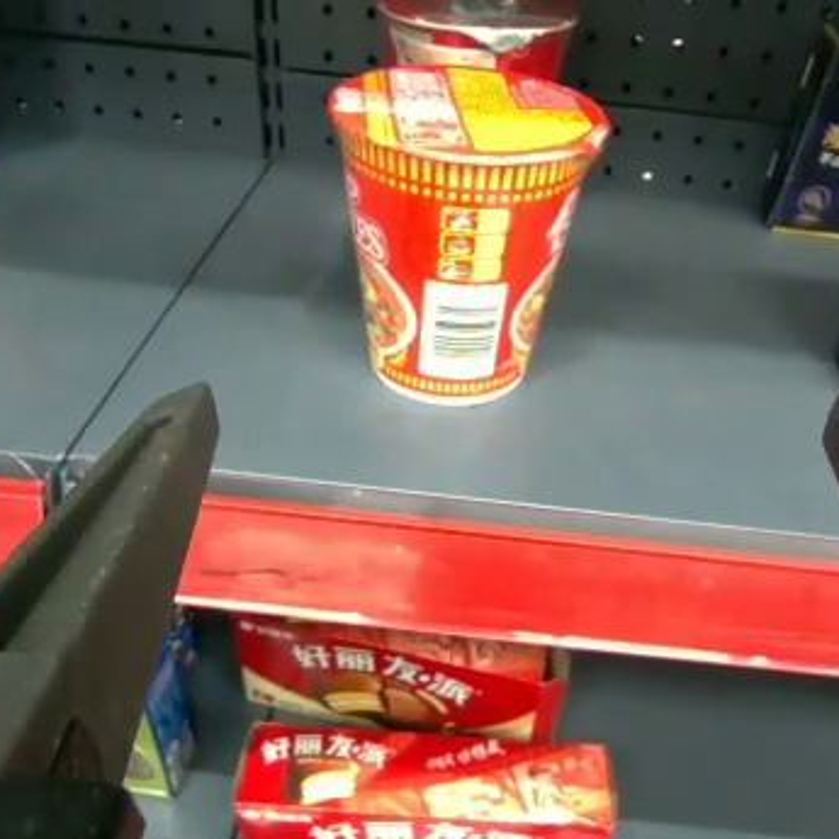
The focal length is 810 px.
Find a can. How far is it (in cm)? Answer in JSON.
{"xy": [470, 144], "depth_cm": 25.9}
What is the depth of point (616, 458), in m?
0.309
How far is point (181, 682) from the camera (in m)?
0.600
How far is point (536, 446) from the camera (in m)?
0.311
